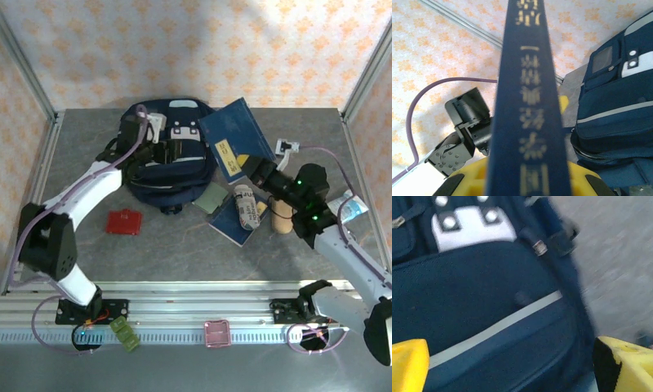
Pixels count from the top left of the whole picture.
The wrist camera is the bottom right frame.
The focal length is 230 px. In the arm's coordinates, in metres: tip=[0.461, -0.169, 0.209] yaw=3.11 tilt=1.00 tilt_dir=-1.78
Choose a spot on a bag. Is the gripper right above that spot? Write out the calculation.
Bag: at (468, 293)
Spot straight below the gripper: (474, 375)
Error right in the picture ≈ -0.011 m
Error up in the picture ≈ 0.074 m
Picture right, in the arm's axes = (cos(yaw), sin(yaw)) = (cos(3.11), sin(3.11)) = (-1.000, 0.032)
Picture up, in the arm's axes = (-sin(yaw), cos(yaw)) = (-0.032, -1.000)
Move = error right * picture right + error up * picture up = -0.011 * (-1.000, 0.032) + 0.074 * (-0.032, -1.000) = (0.009, -0.074) m
New position = tip + move = (0.461, -0.169) + (0.009, -0.074) = (0.470, -0.243) m
Length of the move = sqrt(0.009^2 + (-0.074)^2) = 0.075 m
Lined up (within 0.02 m)? 0.075 >= 0.02, so no
